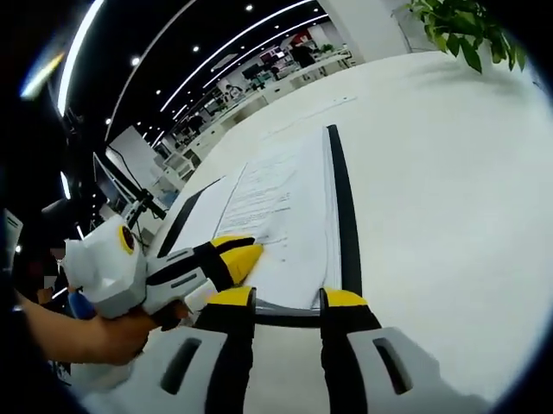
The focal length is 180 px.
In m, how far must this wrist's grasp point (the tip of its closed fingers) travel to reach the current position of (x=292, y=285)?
0.01

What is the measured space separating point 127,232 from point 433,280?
247 millimetres

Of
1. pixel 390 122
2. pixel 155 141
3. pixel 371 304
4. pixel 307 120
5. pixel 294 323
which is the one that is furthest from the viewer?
pixel 155 141

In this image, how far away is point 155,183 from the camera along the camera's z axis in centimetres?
353.5

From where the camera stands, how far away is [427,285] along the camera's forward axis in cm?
8.8

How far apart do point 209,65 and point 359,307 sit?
20.988 ft

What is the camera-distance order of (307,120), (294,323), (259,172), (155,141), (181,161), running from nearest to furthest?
(294,323) < (259,172) < (307,120) < (181,161) < (155,141)

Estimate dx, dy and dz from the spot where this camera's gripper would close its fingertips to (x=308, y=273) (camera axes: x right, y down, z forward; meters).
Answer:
(0.015, -0.012, 0.013)

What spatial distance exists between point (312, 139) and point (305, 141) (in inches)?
0.58

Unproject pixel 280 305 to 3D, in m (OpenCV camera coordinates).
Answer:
(-0.003, 0.075, 0.132)

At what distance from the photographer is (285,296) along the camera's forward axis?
0.14 metres

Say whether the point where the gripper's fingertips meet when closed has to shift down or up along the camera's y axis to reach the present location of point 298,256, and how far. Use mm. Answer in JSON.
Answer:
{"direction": "up", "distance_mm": 23}

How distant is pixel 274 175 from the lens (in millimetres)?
277

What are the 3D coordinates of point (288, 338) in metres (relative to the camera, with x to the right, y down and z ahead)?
(0.003, 0.101, 0.119)

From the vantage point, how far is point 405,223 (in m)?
0.13

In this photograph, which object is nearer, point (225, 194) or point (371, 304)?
point (371, 304)

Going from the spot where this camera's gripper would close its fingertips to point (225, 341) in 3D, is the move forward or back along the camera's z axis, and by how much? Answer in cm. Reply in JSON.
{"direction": "back", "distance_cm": 7.4}

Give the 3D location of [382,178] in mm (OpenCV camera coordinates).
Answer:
(103, -34, 169)

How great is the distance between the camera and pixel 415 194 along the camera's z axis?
0.444 feet

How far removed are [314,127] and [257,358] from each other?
1.266 feet

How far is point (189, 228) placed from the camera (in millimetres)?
354

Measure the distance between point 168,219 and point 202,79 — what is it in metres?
5.93

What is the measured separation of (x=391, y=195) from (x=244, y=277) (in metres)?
0.16

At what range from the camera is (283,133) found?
1.364 ft

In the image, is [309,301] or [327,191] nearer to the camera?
[309,301]

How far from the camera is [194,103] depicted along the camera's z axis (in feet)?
14.85

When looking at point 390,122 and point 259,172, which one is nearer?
point 390,122
